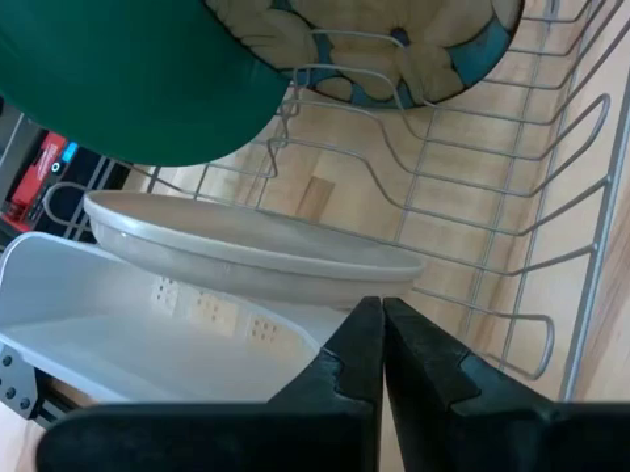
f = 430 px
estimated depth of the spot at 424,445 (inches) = 2.7
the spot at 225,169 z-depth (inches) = 15.2
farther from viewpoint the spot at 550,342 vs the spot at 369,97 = spot at 369,97
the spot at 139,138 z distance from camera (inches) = 10.9
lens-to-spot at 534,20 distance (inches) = 12.4
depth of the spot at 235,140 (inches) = 12.7
